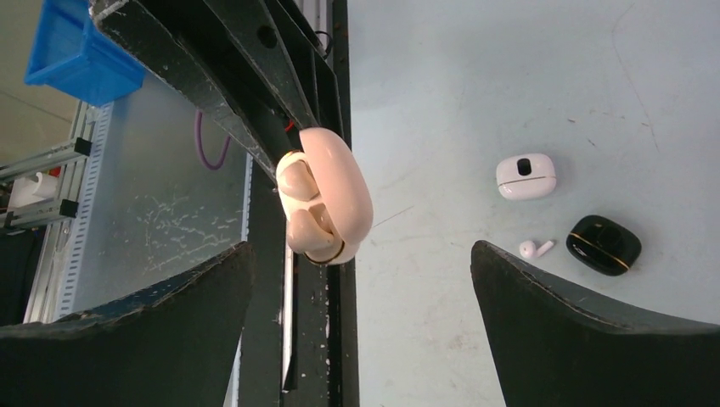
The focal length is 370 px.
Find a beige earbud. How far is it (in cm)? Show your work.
Position in the image: (295, 182)
Edges: (287, 167), (305, 201)
Size in the image = √((305 − 287)² + (201 − 167)²) = 38 px
Actual size ≈ 1.7 cm
Depth = focal length × actual size ÷ size in the image = 370 × 1.7 ÷ 38 = 16.6 cm
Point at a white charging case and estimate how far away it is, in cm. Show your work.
Position in the image: (525, 178)
Edges: (522, 155), (529, 198)
Size in the image = √((529 − 522)² + (198 − 155)²) = 44 px
Actual size ≈ 4.3 cm
Depth = focal length × actual size ÷ size in the image = 370 × 4.3 ÷ 44 = 36.2 cm
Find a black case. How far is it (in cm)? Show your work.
Position in the image: (604, 245)
Edges: (589, 266), (618, 223)
Size in the image = √((618 − 589)² + (266 − 223)²) = 52 px
Actual size ≈ 4.5 cm
Depth = focal length × actual size ÷ size in the image = 370 × 4.5 ÷ 52 = 32.0 cm
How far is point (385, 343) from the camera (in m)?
0.383
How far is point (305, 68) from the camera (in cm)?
19.0
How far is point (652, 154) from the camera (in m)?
0.337
